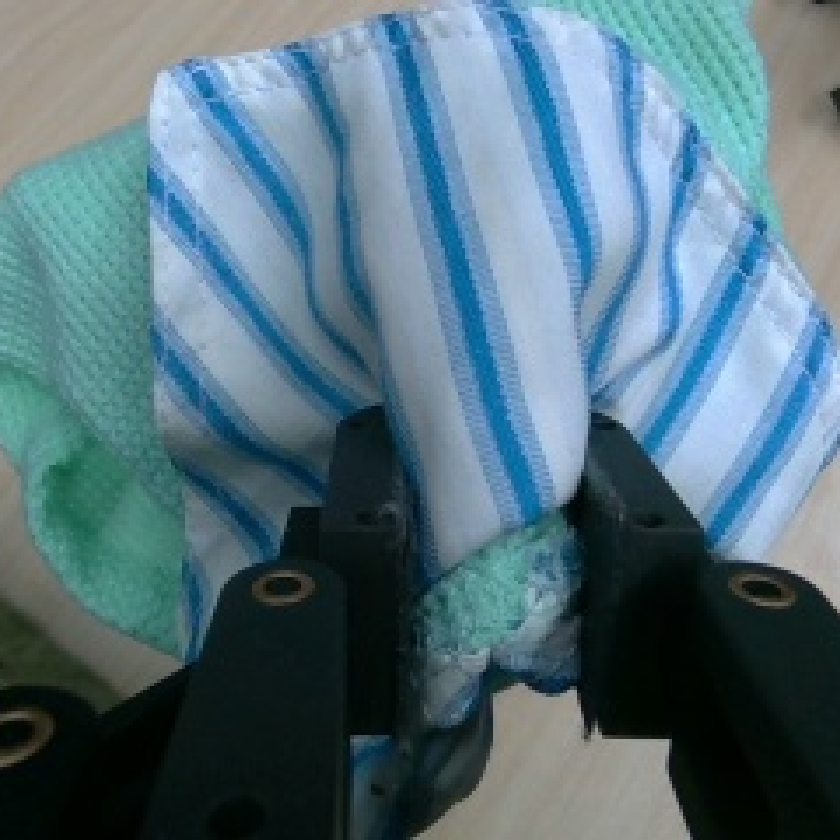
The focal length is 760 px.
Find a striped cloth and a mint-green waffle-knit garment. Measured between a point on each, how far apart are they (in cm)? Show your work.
Striped cloth: pixel (463, 239), depth ≈ 8.6 cm
Mint-green waffle-knit garment: pixel (29, 316), depth ≈ 13.0 cm
Difference in the image plane ≈ 7.1 cm
Depth difference = 13.0 − 8.6 = 4.4 cm
Straight-line distance = √(difference in the image plane² + depth difference²) = √(7.1² + 4.4²) = 8.4 cm
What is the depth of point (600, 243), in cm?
8.9
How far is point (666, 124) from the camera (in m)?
0.097
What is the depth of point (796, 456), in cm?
10.3
